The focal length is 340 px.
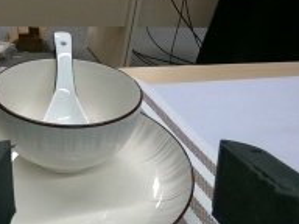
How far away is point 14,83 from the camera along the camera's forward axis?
0.27 m

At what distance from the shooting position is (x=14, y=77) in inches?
10.48

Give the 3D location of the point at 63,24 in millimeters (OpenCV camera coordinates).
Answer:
(-431, -436, 1661)

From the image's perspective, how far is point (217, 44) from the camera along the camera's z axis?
1.79 metres

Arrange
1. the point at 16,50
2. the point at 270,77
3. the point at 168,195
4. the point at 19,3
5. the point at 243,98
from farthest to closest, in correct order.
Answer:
the point at 16,50
the point at 19,3
the point at 270,77
the point at 243,98
the point at 168,195

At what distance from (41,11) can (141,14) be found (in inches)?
20.50

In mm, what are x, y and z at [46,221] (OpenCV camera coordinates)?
(-71, 76, 220)

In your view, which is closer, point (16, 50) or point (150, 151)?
point (150, 151)

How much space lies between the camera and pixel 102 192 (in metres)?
0.26

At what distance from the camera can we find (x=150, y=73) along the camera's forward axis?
0.54 meters

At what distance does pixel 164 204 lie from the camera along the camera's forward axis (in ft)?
0.81

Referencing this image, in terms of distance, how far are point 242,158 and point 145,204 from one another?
0.569 feet

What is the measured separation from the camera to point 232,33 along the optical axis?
5.706ft

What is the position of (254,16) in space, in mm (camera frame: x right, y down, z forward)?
(446, -415, 1622)

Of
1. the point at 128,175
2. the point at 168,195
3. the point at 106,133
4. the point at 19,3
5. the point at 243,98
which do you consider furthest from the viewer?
the point at 19,3

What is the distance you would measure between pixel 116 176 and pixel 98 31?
2.00 metres

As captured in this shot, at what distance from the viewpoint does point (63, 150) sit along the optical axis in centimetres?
21.6

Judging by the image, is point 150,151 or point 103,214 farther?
point 150,151

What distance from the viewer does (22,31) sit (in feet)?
7.21

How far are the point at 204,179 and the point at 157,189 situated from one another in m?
0.06

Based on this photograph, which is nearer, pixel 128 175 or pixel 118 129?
pixel 118 129

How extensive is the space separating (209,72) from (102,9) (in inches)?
49.66

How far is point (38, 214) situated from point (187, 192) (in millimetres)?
106
